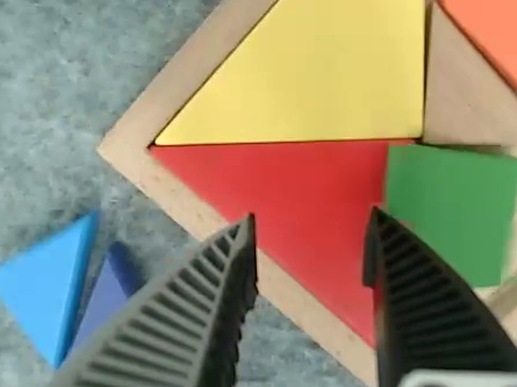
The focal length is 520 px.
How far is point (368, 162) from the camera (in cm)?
13.5
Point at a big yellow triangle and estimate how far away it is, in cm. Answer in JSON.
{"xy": [327, 49], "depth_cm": 13.0}
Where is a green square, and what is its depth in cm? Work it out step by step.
Position in the image: (456, 213)
Edges: (384, 206), (514, 224)
Size in the image = sqrt((514 - 384)^2 + (224 - 206)^2) = 131 px
Physical size: about 3.4 cm
Depth = focal length * physical size / size in the image = 520 * 3.4 / 131 = 13.5 cm
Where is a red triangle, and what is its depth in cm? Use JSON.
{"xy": [291, 194], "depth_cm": 13.7}
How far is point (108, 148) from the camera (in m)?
0.136
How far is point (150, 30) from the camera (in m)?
0.138
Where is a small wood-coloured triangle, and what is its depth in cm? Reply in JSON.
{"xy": [467, 95], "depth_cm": 13.2}
